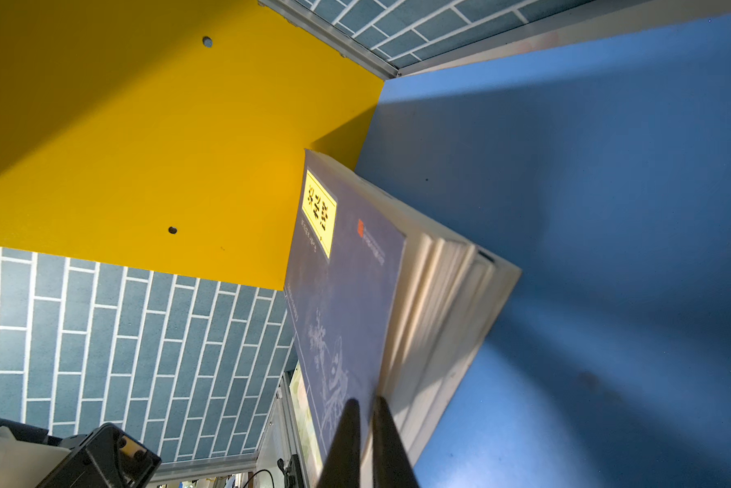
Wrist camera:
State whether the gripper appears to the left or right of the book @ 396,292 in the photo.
left
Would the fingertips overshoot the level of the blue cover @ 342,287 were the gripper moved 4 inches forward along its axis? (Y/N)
Y
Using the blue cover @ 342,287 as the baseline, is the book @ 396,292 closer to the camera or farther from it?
closer
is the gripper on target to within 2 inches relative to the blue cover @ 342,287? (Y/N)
Y
